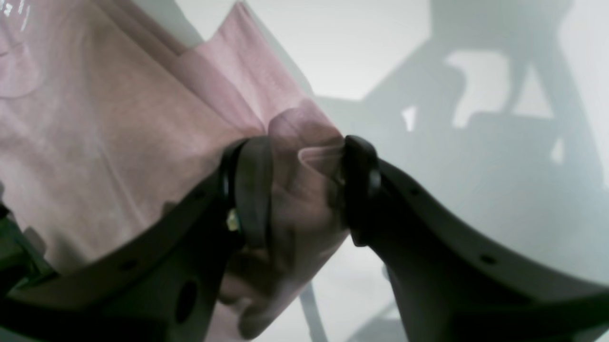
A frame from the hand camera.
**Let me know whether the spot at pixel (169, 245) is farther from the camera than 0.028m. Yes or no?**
yes

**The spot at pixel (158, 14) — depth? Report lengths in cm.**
10.9

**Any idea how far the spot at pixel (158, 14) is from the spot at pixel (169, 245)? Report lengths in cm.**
10.1

